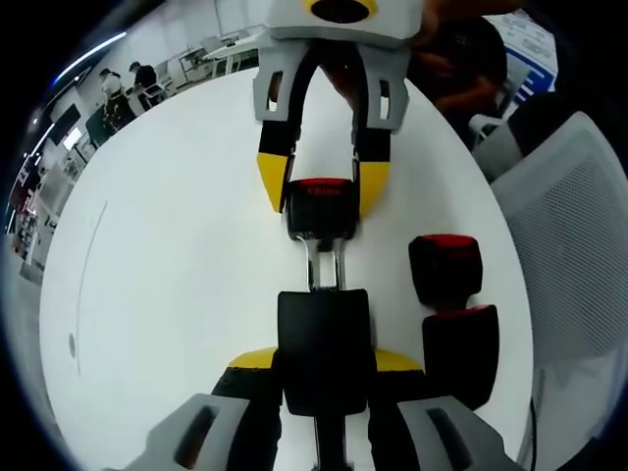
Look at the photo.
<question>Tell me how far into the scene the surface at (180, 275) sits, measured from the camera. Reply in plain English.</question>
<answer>The distance from the camera to the surface at (180, 275) comes out to 14.9 centimetres.</answer>
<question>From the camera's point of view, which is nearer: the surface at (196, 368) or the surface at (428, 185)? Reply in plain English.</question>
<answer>In this photo, of the surface at (196, 368) and the surface at (428, 185), the one closer to the camera is the surface at (196, 368).</answer>
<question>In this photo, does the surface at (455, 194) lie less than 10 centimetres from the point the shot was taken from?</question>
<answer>No.</answer>
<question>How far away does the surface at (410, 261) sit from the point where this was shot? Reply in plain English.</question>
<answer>The estimated depth of the surface at (410, 261) from the camera is 14.0 centimetres.</answer>
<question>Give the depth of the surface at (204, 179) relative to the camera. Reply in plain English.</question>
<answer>Looking through the camera, the surface at (204, 179) is about 19.2 centimetres away.</answer>
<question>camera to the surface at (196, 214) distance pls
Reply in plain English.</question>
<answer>In camera coordinates, the surface at (196, 214) has a depth of 17.4 centimetres.</answer>
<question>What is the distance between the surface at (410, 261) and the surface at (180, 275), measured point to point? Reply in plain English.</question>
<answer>Between the surface at (410, 261) and the surface at (180, 275), the distance is 18.9 centimetres.</answer>
